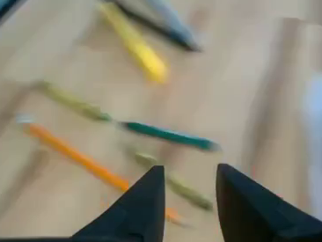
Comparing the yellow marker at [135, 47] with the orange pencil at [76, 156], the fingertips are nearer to the orange pencil.
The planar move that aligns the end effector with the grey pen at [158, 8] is 1.4 cm to the left and 7.1 cm up.
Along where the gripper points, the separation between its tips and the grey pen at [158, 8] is 26.9 cm.
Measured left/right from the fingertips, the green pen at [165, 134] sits 0.7 cm to the left.
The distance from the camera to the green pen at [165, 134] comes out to 25.5 cm.
